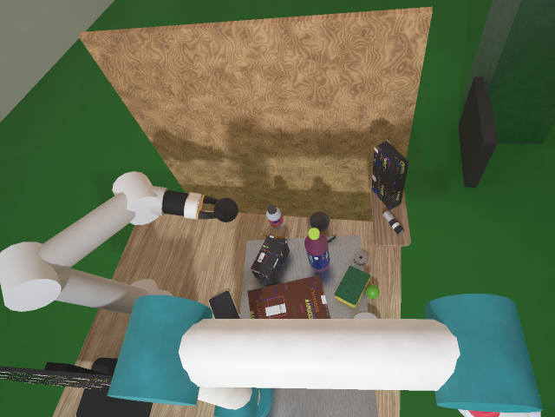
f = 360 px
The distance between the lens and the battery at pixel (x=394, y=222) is 96.9 centimeters.
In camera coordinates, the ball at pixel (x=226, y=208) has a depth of 95.2 centimeters.
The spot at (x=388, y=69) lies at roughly 96.6 centimeters from the camera.
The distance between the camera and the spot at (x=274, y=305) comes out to 107.8 centimeters.
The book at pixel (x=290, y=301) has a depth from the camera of 107.7 centimeters.
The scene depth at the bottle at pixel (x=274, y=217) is 117.0 centimeters.
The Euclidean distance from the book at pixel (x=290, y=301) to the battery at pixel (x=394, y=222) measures 37.7 centimeters.
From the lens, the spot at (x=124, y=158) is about 260.1 centimeters away.
